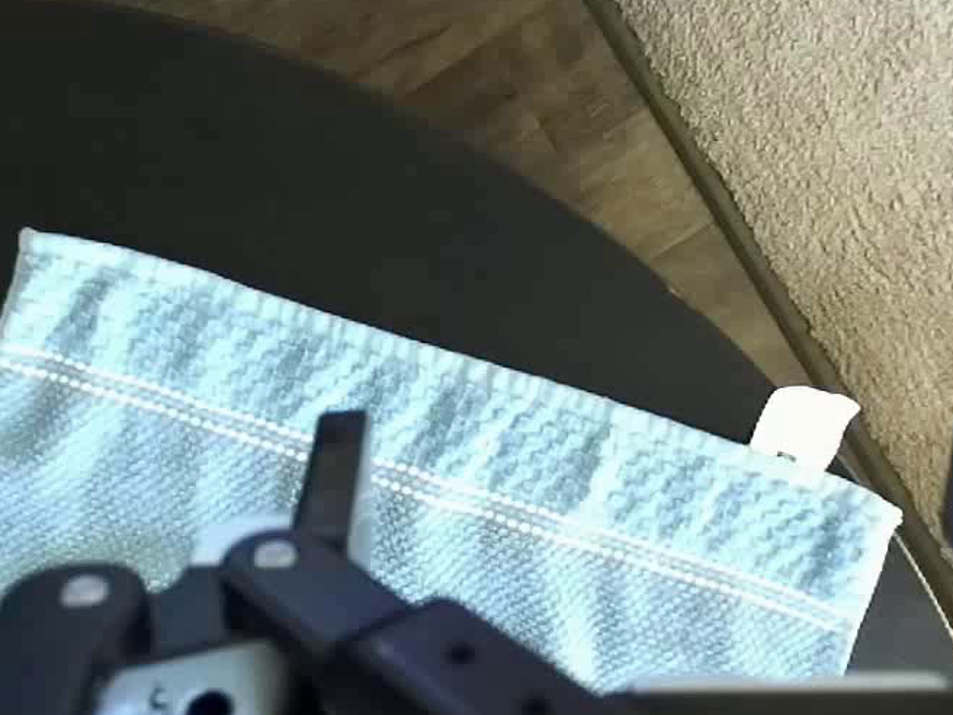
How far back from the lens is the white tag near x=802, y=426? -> 46.5 cm, roughly.
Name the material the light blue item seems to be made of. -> Woven terry-like fabric
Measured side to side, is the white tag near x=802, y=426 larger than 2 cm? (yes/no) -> Yes
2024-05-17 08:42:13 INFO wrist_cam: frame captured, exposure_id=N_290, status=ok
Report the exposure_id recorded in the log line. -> N_290
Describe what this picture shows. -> A light blue towel with a white tag lies on a dark rounded surface beneath a black robotic gripper, with wood-look flooring and beige carpet beyond.
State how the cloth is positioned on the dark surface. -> It is lying flat with slight ripples.
